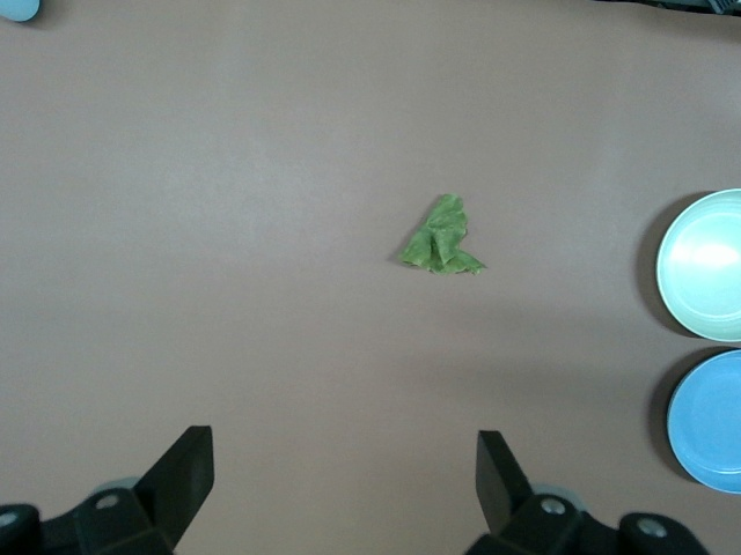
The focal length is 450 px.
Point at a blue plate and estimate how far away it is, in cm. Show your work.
Position in the image: (703, 419)
Edge pixels: (704, 362), (704, 483)
Apparent size = 483 − 362 = 121 px
Real size ≈ 16.5 cm
Depth = focal length × real size ÷ apparent size = 450 × 16.5 ÷ 121 = 61.4 cm
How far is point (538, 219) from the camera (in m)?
0.60
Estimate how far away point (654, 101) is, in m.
0.58
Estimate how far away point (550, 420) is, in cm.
61.8
